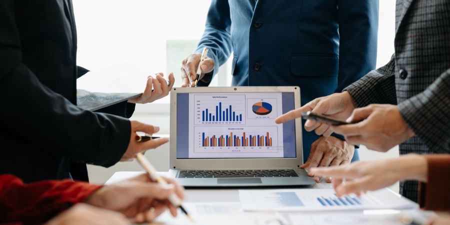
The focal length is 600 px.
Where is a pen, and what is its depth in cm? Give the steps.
Pixel: (161, 182)
Opposite edges: (138, 153), (192, 221)
Apparent size = √((192 - 138)² + (221 - 153)²) = 87 px
Real size ≈ 15.3 cm
Depth = focal length × real size / apparent size = 600 × 15.3 / 87 = 105.5 cm
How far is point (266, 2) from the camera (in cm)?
157.4
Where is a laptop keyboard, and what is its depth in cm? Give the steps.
Pixel: (236, 173)
Opposite edges: (178, 174), (296, 173)
Apparent size = √((296 - 178)² + (174 - 173)²) = 118 px
Real size ≈ 27.4 cm
Depth = focal length × real size / apparent size = 600 × 27.4 / 118 = 139.3 cm
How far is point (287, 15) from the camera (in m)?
1.563
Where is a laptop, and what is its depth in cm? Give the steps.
Pixel: (235, 137)
Opposite edges: (170, 130), (301, 143)
Apparent size = √((301 - 170)² + (143 - 130)²) = 132 px
Real size ≈ 32.4 cm
Depth = focal length × real size / apparent size = 600 × 32.4 / 132 = 147.3 cm
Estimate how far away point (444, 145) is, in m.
1.050
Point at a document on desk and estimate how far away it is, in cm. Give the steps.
Pixel: (318, 200)
Opposite edges: (240, 199), (416, 203)
Apparent size = √((416 - 240)² + (203 - 199)²) = 176 px
Real size ≈ 33.4 cm
Depth = focal length × real size / apparent size = 600 × 33.4 / 176 = 113.9 cm
